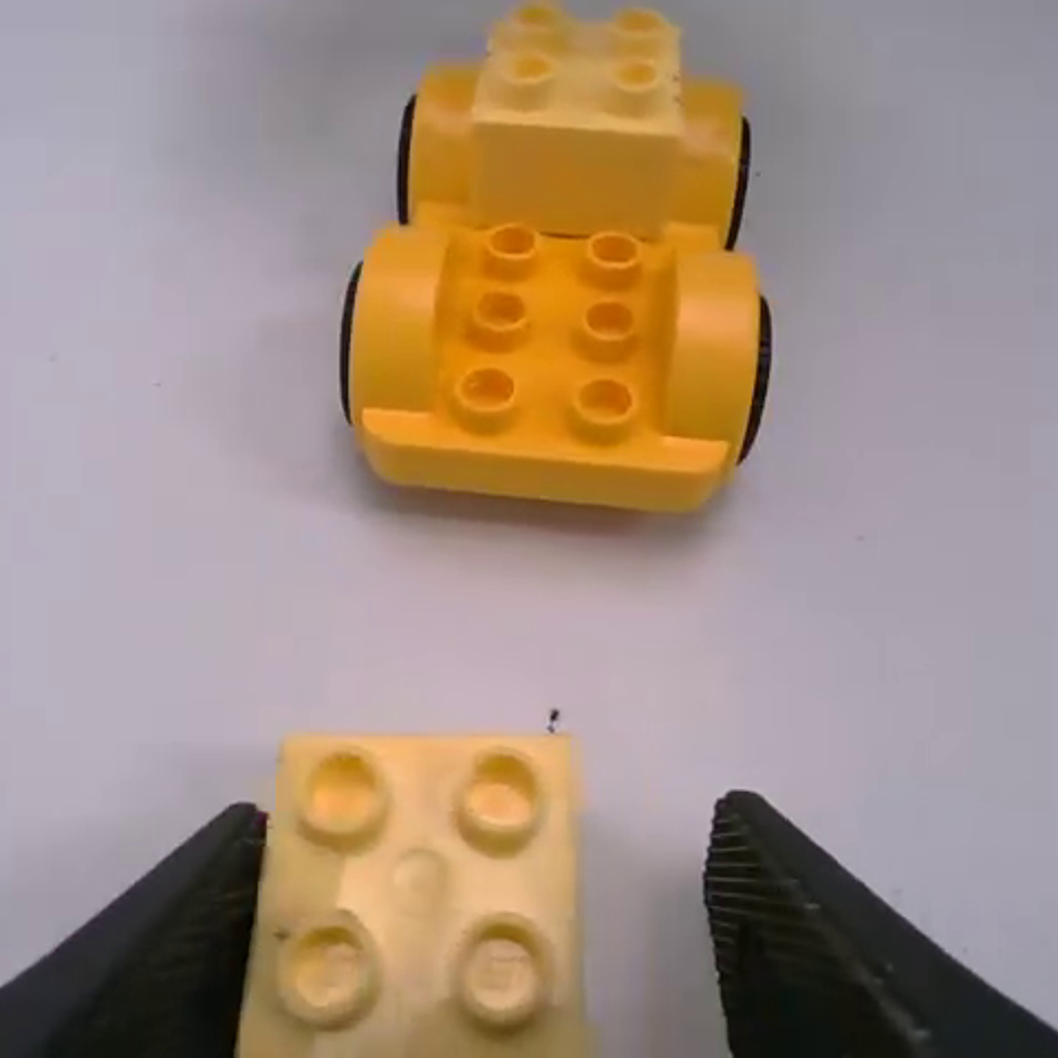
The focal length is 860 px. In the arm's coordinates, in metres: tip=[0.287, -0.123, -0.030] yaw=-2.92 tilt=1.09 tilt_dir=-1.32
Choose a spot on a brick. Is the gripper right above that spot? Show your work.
Brick: pixel (417, 904)
Spot straight below the gripper: (492, 849)
Error right in the image ≈ -0.007 m
Error up in the image ≈ -0.008 m
Image right, in the arm's axes = (cos(yaw), sin(yaw)) = (cos(-2.92), sin(-2.92)) = (-0.976, -0.220)
Image up, in the arm's axes = (-sin(yaw), cos(yaw)) = (0.220, -0.976)
Move = error right * image right + error up * image up = -0.007 * (-0.976, -0.220) + (-0.008) * (0.220, -0.976) = (0.005, 0.009) m
Goal = tip + move = (0.287, -0.123) + (0.005, 0.009) = (0.292, -0.114) m
Distance to move = sqrt(0.005^2 + 0.009^2) = 0.010 m
Lined up (within 0.02 m)? 0.010 < 0.02, so yes
